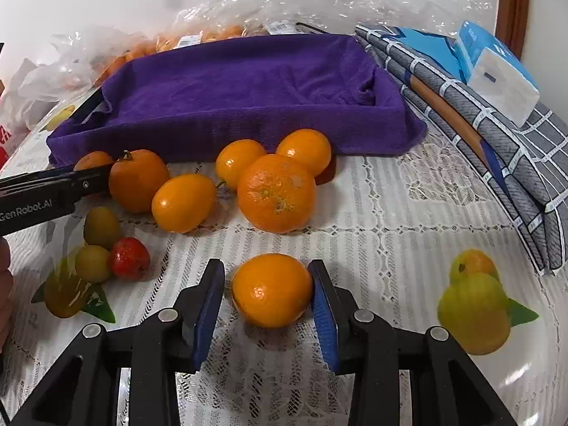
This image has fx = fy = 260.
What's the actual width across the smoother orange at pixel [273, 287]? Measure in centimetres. 3.2 centimeters
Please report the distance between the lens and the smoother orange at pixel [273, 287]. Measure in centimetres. 9.3 centimeters
